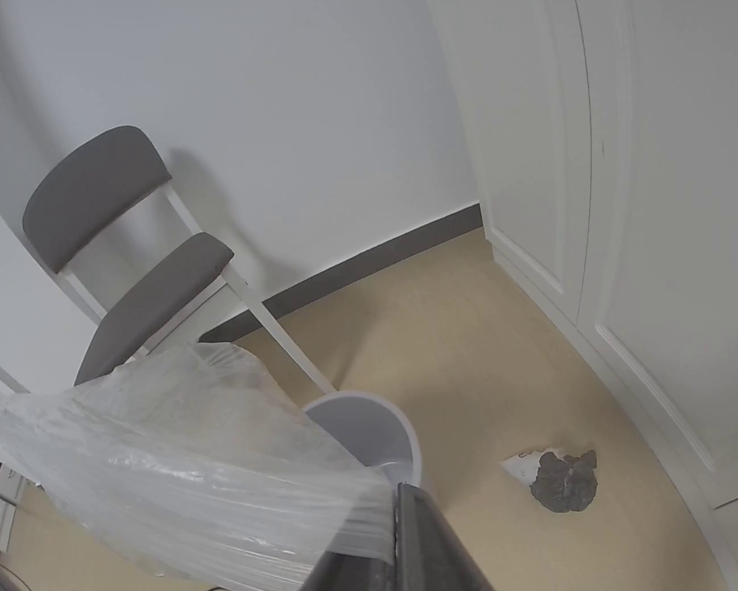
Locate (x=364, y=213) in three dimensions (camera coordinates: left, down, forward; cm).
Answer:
(1.4, -25.8, 93.0)

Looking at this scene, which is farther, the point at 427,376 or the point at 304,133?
the point at 304,133

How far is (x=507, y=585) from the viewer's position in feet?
0.949

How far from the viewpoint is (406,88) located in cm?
73.4

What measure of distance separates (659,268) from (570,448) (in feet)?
1.144

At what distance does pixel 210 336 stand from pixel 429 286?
83.1 cm

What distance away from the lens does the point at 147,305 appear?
18.45 inches

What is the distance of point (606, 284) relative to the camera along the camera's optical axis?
1.190 ft

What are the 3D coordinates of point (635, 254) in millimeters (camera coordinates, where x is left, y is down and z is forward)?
(-331, -62, 286)

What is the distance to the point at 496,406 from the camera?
1.744 feet

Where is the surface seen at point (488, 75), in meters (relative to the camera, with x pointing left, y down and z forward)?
(-0.198, -0.389, 0.431)

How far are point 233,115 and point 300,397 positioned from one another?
0.775 m

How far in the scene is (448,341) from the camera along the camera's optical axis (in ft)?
2.308

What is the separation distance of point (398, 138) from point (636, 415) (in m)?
0.879

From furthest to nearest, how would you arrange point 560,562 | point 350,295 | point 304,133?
point 350,295 → point 304,133 → point 560,562

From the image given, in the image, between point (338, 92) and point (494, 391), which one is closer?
point (494, 391)

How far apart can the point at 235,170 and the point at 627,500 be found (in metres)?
1.156

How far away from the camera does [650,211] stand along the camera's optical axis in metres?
0.241

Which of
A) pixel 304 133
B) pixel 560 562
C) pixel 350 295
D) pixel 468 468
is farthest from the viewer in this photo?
pixel 350 295

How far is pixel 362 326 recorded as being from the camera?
872 mm

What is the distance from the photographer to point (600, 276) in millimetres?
372

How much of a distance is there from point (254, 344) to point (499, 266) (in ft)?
2.860

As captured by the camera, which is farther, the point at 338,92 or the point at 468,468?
the point at 338,92
